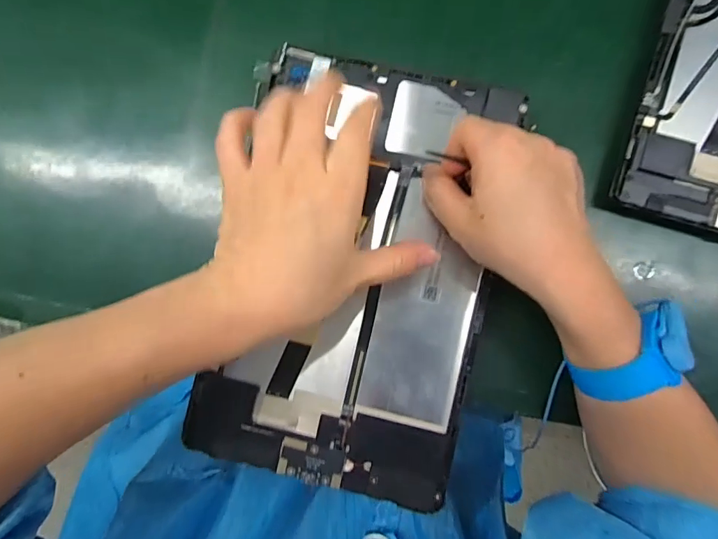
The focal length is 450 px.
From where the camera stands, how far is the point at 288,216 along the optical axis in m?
0.181

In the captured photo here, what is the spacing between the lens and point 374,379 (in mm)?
258

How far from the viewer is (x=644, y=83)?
26.6 cm

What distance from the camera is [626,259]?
0.902 feet

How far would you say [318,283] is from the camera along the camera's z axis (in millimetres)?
181

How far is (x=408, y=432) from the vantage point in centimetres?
25.4

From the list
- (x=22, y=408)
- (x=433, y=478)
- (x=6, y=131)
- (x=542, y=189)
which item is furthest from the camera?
(x=6, y=131)

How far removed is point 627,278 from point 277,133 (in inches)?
8.79

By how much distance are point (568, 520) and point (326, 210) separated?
0.617 feet

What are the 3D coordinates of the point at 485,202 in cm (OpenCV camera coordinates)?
(5.8, -3.1, 20.7)

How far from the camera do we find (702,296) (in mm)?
272

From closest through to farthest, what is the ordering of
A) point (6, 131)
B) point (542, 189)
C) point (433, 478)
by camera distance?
point (542, 189) < point (433, 478) < point (6, 131)

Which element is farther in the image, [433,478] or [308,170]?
[433,478]

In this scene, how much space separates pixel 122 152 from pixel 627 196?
313 mm

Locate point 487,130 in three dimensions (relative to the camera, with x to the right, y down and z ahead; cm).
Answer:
(6.0, -6.5, 21.3)

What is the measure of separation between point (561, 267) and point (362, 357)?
0.117m

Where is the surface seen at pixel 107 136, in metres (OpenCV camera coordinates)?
(-0.167, -0.088, 0.300)

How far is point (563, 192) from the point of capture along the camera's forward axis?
0.207 meters

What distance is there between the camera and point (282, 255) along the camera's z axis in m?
0.178

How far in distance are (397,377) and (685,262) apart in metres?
0.187

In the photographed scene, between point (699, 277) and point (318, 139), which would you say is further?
point (699, 277)

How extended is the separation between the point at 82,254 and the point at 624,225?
0.344 m

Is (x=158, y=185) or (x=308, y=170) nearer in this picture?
(x=308, y=170)
